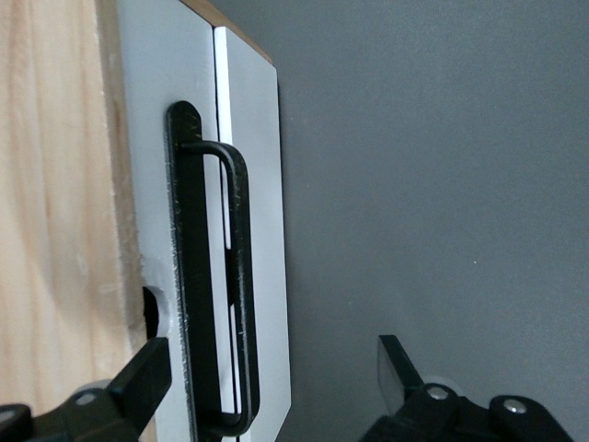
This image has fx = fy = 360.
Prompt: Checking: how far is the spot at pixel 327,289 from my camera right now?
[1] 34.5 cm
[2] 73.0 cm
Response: [1] 34.5 cm

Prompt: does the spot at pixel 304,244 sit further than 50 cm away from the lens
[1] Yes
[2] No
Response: [2] No

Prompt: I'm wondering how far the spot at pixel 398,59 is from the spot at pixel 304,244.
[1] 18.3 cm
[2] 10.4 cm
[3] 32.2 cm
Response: [1] 18.3 cm

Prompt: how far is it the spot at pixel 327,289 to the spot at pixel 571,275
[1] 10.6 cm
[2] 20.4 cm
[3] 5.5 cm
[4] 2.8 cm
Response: [2] 20.4 cm

